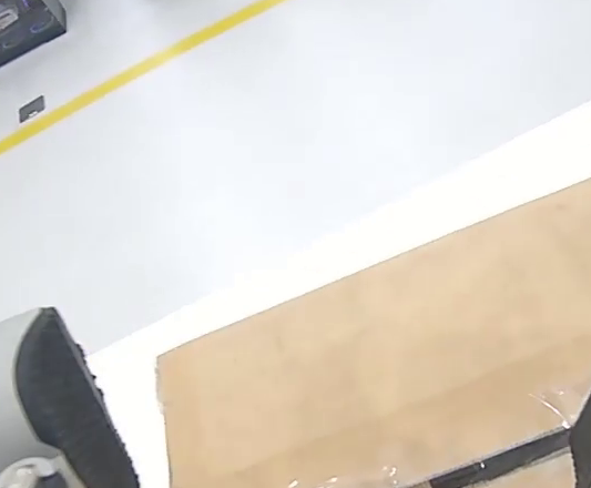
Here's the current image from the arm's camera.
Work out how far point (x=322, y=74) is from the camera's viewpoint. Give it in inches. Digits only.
69.8
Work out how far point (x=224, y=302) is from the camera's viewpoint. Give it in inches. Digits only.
20.8
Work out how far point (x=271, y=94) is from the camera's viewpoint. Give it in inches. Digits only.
70.8
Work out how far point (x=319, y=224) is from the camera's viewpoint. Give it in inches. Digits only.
54.7
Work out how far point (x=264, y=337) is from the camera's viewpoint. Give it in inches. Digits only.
11.3
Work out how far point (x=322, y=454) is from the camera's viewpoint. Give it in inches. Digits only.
9.5
